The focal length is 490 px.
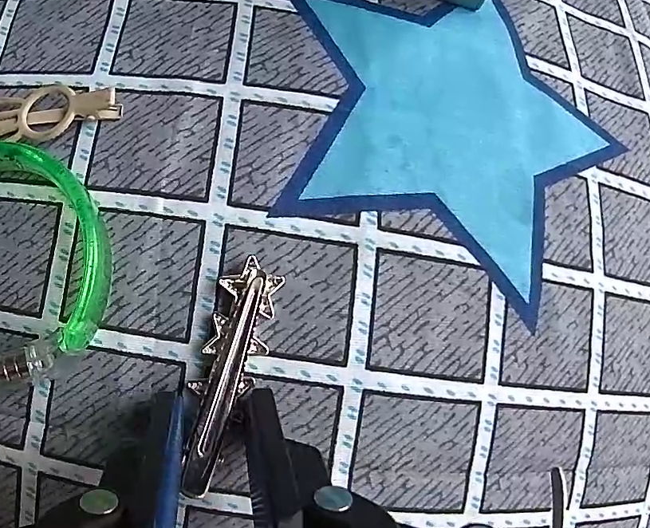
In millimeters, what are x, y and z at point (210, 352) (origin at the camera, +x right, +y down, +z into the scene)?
(-30, 24, 127)

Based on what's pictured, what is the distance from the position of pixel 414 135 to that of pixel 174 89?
0.075 metres

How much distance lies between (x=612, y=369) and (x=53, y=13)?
23.0cm

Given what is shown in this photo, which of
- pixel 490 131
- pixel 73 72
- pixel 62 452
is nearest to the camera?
pixel 62 452

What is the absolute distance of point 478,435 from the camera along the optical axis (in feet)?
0.448

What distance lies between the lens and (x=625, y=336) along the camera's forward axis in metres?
0.152

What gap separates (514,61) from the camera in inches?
6.47

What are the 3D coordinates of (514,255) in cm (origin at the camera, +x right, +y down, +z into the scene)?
(6.1, -0.3, 14.8)

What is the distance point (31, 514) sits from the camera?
0.108 metres

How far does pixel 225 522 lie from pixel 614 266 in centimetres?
15.3

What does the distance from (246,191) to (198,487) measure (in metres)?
0.083

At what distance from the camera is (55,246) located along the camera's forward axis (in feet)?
0.410

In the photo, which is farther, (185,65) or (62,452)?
(185,65)

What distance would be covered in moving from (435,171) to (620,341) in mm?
90

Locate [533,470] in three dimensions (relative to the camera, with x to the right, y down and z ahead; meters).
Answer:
(0.071, 0.063, 0.138)

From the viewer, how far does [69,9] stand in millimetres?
138

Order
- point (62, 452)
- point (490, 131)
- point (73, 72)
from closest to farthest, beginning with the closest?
1. point (62, 452)
2. point (73, 72)
3. point (490, 131)

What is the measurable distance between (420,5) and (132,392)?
0.532 feet

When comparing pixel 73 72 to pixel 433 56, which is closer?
pixel 73 72

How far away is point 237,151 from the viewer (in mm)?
139

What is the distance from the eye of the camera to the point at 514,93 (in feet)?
0.529

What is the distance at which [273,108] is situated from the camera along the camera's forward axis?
0.471 ft
